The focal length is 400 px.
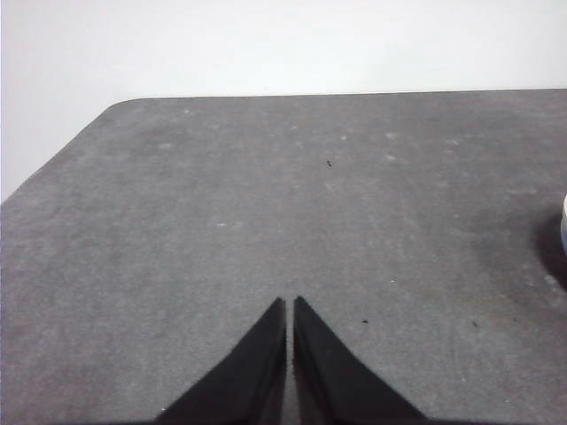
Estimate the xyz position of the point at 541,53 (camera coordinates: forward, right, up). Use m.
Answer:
(0.679, 0.424, 0.269)

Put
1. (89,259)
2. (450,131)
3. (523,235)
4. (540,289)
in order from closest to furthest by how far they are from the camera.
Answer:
(540,289), (89,259), (523,235), (450,131)

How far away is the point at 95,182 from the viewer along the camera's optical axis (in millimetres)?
439

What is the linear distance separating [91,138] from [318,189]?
0.332 meters

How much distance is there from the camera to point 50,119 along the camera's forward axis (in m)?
0.698

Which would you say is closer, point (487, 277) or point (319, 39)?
point (487, 277)

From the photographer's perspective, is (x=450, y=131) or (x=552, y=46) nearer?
(x=450, y=131)

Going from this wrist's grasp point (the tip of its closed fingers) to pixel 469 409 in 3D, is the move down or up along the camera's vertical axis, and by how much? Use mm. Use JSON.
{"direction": "down", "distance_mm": 77}

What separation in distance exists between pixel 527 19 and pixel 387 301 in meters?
0.607

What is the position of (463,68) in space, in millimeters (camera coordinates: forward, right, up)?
(686, 294, 245)

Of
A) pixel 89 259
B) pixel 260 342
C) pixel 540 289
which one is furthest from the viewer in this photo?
pixel 89 259

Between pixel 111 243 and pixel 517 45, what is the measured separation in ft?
2.268

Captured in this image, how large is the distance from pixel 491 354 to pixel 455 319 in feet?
0.101

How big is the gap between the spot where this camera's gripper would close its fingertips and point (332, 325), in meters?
0.154

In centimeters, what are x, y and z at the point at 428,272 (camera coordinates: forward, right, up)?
(31.1, 10.7, -4.6)

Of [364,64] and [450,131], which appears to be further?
[364,64]

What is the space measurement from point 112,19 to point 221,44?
16.9 centimetres

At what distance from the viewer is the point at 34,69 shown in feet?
2.145

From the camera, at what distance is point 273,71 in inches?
26.52

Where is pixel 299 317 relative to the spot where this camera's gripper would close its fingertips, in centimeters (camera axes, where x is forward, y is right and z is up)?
(-1.8, 0.2, 0.2)

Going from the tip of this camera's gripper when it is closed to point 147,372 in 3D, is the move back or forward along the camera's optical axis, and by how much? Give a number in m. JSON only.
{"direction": "forward", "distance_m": 0.117}

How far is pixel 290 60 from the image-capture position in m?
0.666

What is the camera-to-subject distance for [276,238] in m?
0.351

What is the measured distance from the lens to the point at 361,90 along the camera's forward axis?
69.8cm

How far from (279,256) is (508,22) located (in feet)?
1.940

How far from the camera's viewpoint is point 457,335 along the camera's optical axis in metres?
0.261

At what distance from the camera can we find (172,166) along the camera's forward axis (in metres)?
0.472
